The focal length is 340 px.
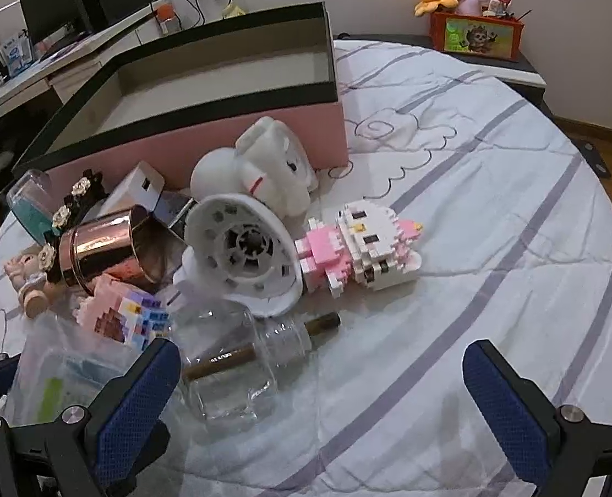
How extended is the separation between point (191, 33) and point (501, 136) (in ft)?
1.129

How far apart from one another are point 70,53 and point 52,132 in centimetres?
97.7

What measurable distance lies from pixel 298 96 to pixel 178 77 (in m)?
0.266

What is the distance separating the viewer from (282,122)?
17.1cm

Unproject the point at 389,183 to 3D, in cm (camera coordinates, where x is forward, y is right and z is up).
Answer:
(19.1, 4.9, 3.8)

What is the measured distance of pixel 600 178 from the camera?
99.9cm

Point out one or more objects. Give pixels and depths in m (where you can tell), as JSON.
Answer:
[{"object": "clear glass bottle", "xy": [238, 365]}, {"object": "white plush", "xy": [264, 172], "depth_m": 0.157}, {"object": "striped sheet", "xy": [491, 227], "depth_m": 0.160}]

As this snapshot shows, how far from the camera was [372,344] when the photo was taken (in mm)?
136

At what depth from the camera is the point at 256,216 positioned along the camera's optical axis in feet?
0.446

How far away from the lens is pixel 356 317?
145 mm

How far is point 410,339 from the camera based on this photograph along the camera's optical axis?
134mm

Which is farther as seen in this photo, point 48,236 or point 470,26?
point 470,26

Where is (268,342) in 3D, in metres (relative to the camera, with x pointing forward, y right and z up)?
(0.133, -0.015, -0.038)

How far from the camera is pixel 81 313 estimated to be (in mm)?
143

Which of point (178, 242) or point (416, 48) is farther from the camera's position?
point (416, 48)

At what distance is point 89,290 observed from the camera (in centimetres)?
15.5

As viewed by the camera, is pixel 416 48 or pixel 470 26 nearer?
pixel 416 48

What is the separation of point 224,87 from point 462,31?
999 mm
